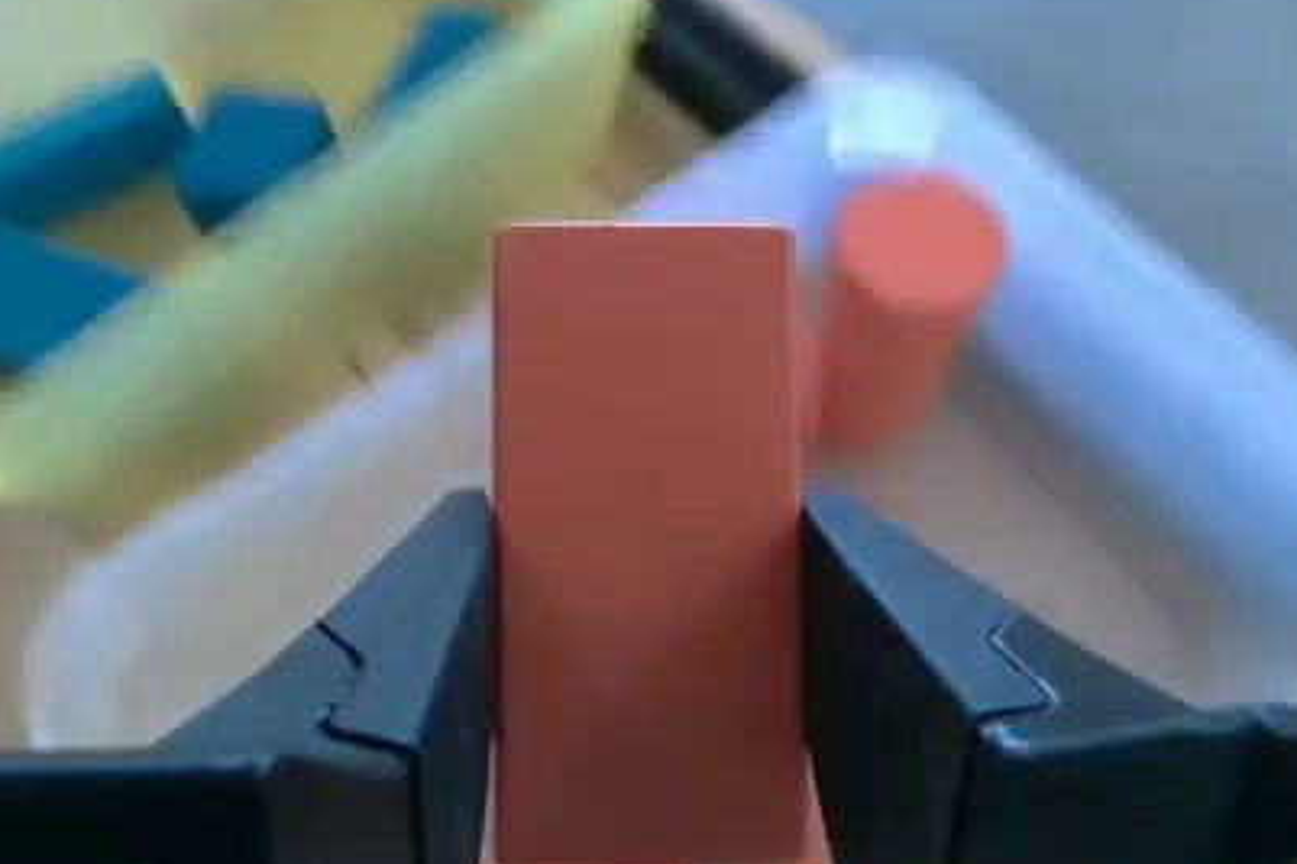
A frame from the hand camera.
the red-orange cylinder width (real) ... 2.6 centimetres.
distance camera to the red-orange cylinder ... 17.9 centimetres.
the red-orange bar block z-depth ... 9.4 centimetres.
